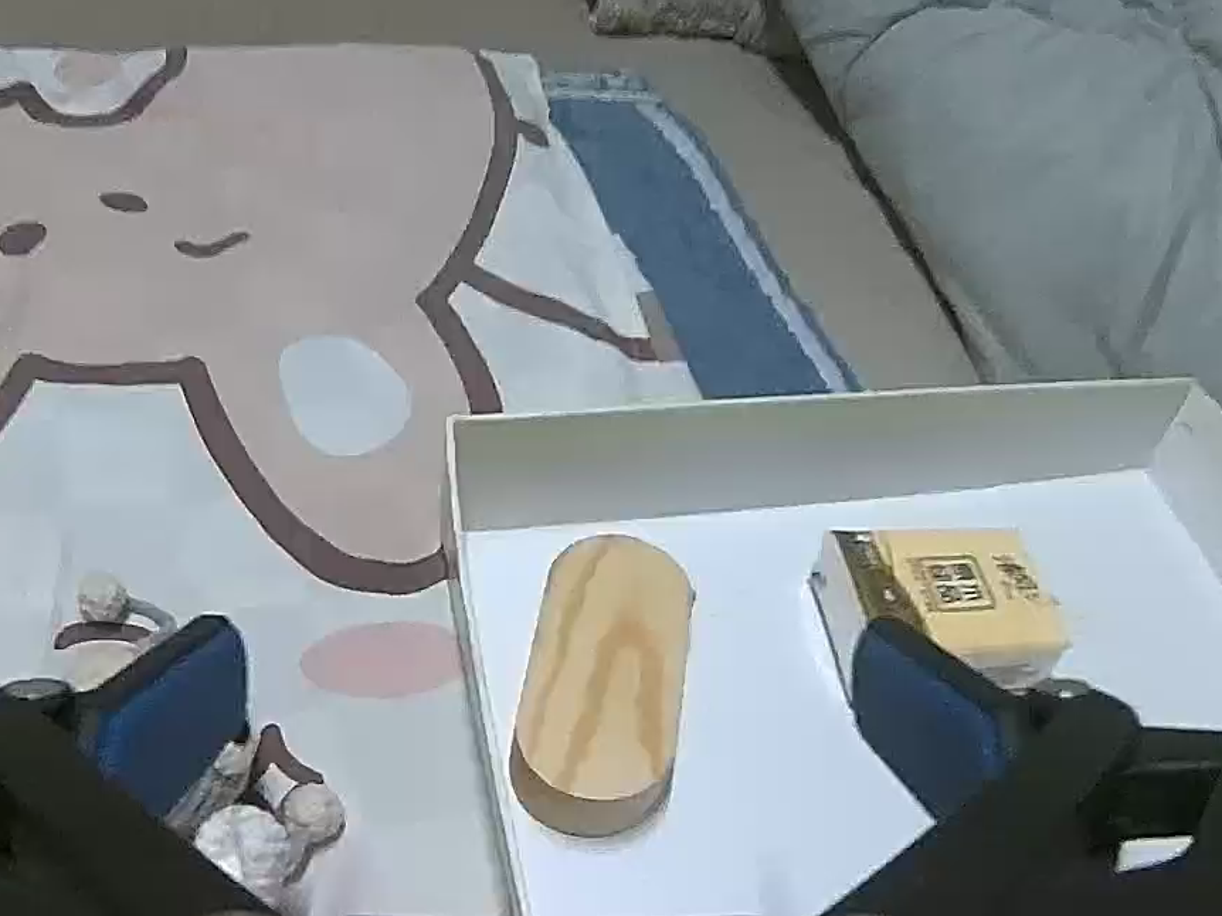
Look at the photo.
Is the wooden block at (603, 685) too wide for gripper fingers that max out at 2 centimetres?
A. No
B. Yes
B.
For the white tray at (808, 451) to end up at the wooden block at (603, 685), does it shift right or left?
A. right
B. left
B.
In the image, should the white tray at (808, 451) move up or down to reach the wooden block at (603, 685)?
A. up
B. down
B.
